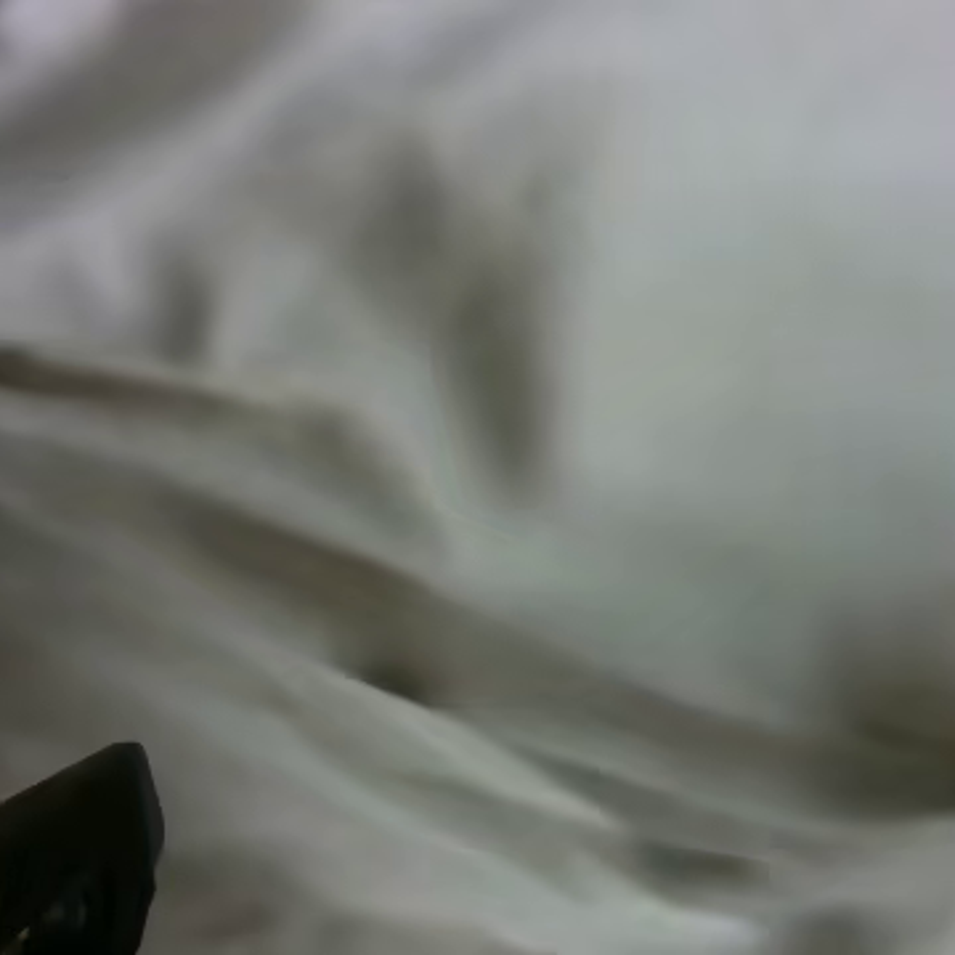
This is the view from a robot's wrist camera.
> How far must the jaws travel forward to reach the level of the white cloth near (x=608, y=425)? (Unit: cm) Leave out the unit.
2.6
> Give the up/down error between the gripper's forward axis and the white cloth, measured in the wrist camera view. (Unit: cm)
up: 3.3
> How far does the white cloth sit to either side of the jaws? (Unit: cm)
right: 0.2
